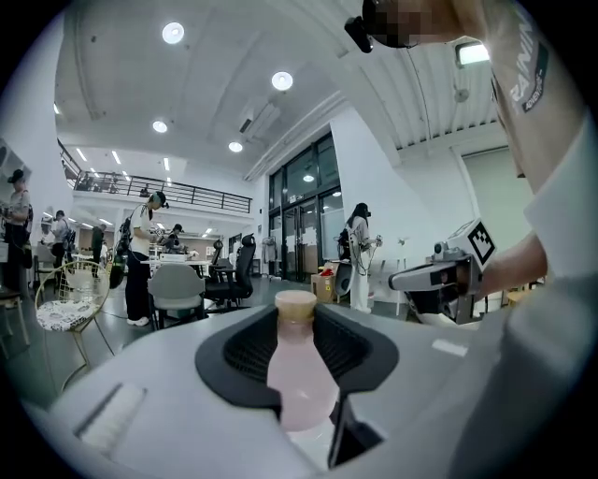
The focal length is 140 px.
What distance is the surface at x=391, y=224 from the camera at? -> 220.2 centimeters
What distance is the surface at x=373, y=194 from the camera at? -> 247.1 centimeters
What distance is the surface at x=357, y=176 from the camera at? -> 271.7 centimeters
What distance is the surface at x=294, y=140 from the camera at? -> 436.0 centimeters
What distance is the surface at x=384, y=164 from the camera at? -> 229.0 centimeters
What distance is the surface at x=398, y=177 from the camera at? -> 210.7 centimeters
